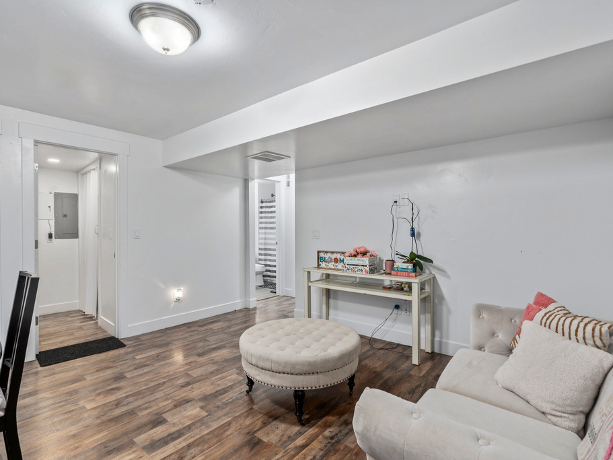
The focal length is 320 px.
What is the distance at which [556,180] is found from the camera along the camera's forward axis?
2.62m

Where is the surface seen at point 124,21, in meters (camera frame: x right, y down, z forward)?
(-0.99, -1.13, 1.71)

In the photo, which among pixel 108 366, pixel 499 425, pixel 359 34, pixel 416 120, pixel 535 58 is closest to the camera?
pixel 499 425

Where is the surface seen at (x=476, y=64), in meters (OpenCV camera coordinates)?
(0.91, -0.88, 1.71)

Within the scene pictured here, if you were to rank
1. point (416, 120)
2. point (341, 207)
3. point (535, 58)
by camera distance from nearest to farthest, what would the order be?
point (535, 58) → point (416, 120) → point (341, 207)

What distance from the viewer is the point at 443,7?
63.8 inches

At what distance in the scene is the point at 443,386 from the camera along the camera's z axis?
1.64m

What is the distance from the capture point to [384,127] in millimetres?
2538

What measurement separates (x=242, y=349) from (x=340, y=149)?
208 cm

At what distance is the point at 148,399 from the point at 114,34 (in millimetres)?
2410

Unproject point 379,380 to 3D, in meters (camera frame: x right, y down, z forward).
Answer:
(0.59, 1.22, 2.57)

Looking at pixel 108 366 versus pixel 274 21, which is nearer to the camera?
pixel 274 21

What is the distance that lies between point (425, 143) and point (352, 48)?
1.40 meters

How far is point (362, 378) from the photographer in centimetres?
260

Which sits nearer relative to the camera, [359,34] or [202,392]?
[359,34]

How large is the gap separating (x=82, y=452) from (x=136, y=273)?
228 centimetres

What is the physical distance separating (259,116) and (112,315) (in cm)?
293

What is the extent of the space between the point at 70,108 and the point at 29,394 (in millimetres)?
2419

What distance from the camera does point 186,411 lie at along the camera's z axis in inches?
84.1

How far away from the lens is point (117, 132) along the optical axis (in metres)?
3.58

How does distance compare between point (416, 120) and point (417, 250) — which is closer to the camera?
point (416, 120)

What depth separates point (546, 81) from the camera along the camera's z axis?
1776mm

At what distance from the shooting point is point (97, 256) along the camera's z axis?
4276mm
